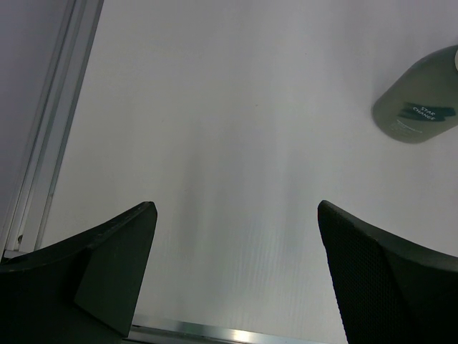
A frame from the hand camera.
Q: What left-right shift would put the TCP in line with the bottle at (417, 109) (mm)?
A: Close to 204 millimeters right.
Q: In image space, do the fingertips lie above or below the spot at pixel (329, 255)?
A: In the picture, the fingertips are above the spot at pixel (329, 255).
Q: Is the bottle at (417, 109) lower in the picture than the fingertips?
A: No.
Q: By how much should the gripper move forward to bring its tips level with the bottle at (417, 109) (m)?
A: Estimated 0.173 meters.
